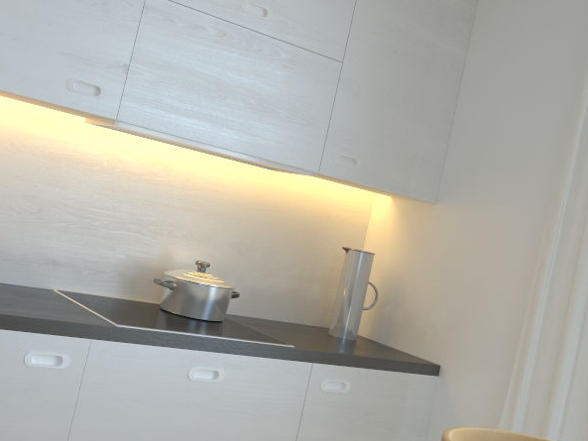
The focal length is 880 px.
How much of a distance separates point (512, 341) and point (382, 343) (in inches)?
26.6

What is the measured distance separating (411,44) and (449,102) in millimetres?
307

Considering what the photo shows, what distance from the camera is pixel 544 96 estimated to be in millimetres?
3160

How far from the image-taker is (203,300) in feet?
10.2

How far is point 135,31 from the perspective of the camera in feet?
8.92

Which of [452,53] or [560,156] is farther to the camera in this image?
[452,53]

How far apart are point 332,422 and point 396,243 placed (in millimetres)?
884

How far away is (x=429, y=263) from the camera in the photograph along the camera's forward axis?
11.5ft

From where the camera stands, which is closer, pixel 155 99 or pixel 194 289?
pixel 155 99

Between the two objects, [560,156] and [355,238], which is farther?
[355,238]

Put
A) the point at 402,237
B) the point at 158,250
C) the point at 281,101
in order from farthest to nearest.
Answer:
the point at 402,237 > the point at 158,250 > the point at 281,101

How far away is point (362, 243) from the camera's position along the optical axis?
3839 mm

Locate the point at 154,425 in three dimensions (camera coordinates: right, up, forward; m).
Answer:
(-0.42, -0.61, 2.71)

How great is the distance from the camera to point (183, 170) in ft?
10.9

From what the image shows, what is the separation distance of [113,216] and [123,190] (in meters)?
0.10

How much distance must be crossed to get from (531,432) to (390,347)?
816 mm

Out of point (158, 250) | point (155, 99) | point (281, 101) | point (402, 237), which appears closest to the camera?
point (155, 99)

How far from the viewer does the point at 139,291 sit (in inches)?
129

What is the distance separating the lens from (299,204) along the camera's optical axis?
3.63 metres

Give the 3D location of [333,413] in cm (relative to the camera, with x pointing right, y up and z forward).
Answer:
(14, -66, 309)

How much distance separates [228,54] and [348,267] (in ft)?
3.51

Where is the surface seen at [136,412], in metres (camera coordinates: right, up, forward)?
(-0.47, -0.57, 2.67)

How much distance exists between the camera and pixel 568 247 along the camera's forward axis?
9.50 feet
